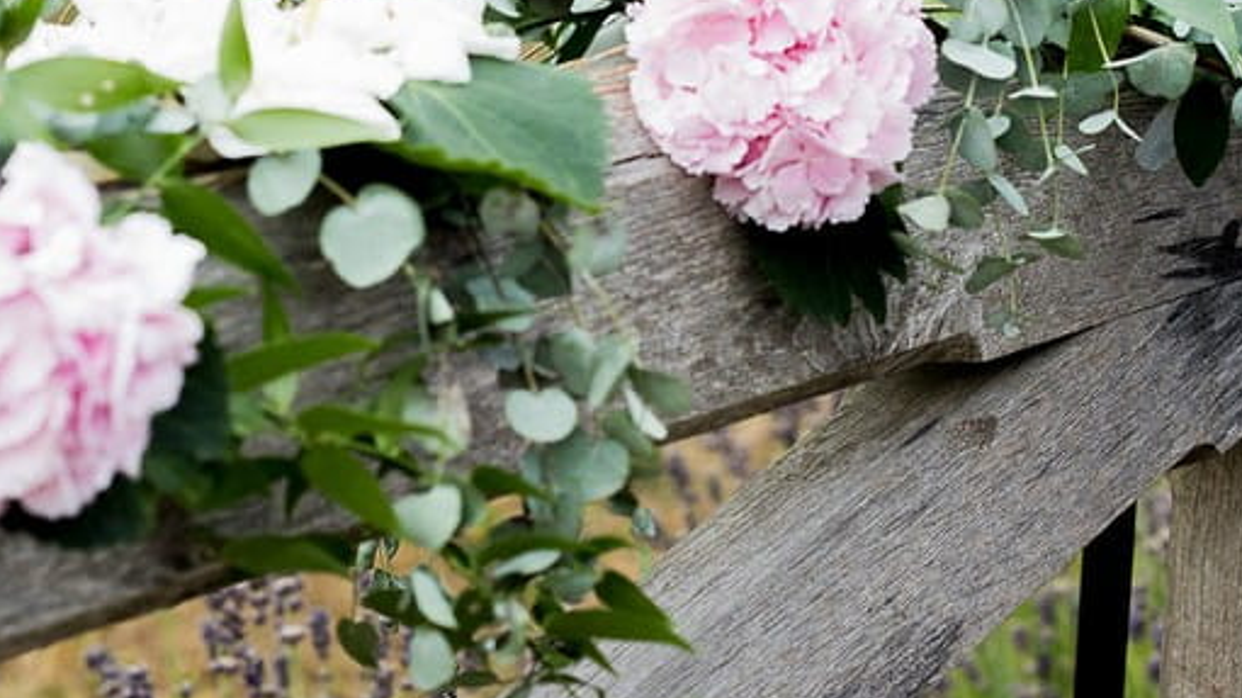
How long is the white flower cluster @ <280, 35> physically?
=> 16.1 centimeters
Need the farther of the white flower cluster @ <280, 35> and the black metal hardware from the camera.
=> The black metal hardware
